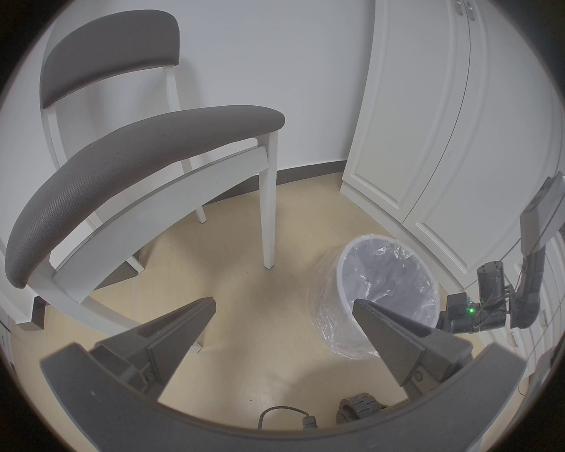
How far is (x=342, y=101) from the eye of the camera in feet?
2.207

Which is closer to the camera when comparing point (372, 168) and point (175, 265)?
point (175, 265)

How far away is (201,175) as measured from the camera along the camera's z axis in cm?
15.5

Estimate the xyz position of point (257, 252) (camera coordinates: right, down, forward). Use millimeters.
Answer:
(-90, 92, 545)

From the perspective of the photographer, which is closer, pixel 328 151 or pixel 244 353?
pixel 244 353

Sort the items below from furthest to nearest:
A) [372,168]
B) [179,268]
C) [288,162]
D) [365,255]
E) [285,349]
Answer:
[288,162] > [372,168] > [179,268] > [285,349] > [365,255]

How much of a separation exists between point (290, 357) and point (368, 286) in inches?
10.67

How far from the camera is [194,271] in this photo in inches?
18.45

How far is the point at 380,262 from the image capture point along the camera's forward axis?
30.0cm

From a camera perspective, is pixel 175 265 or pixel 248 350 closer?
pixel 248 350

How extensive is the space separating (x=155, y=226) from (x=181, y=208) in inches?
1.33

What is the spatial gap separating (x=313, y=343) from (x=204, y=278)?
15.17 inches

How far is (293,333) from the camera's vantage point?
14.23 inches

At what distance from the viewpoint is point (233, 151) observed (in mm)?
623

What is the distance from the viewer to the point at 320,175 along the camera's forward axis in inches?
39.55

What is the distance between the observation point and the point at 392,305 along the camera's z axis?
0.960 feet

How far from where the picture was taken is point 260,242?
0.576 m

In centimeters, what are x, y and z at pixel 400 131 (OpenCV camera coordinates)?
(45.7, -36.8, 43.2)

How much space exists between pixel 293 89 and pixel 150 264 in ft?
3.111

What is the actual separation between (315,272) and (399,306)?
0.279 meters

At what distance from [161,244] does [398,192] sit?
1.024 m

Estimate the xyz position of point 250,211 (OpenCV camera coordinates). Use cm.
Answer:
(-14.5, -7.3, 70.1)

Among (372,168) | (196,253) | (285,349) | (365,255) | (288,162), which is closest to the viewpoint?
(365,255)
